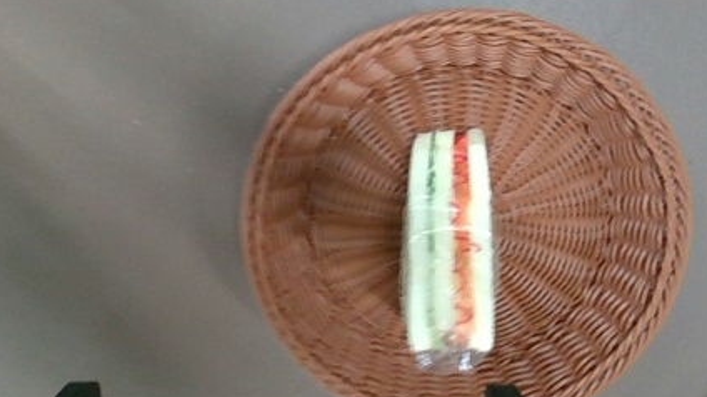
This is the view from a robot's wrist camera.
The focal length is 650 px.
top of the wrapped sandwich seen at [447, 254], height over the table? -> Measured up from the table, the highest point of the wrapped sandwich seen at [447, 254] is at 12.9 centimeters.
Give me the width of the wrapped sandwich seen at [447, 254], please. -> The wrapped sandwich seen at [447, 254] measures 5.4 centimeters across.
